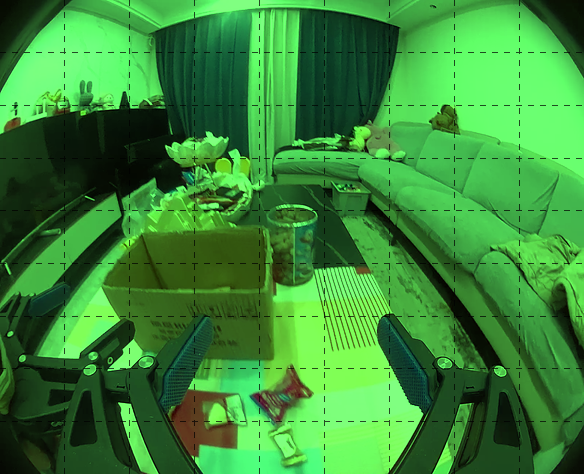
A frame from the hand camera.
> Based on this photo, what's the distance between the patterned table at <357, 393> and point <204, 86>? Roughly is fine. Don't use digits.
Two hundred ninety centimetres.
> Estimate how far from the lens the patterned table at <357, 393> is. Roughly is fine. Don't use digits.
Twenty-six centimetres.
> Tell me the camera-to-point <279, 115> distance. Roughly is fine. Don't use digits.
Two hundred twenty-eight centimetres.
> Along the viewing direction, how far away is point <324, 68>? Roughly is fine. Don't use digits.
One hundred ninety-six centimetres.
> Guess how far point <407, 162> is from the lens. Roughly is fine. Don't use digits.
One hundred ninety-two centimetres.
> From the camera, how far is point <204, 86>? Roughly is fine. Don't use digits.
One hundred ninety-two centimetres.
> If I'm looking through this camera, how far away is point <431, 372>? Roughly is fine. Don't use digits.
Seven centimetres.
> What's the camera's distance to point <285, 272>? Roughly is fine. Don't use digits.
Forty-five centimetres.
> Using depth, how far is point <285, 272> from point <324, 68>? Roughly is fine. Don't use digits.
Two hundred sixty-six centimetres.
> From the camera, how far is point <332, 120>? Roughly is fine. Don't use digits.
Two hundred thirty-six centimetres.
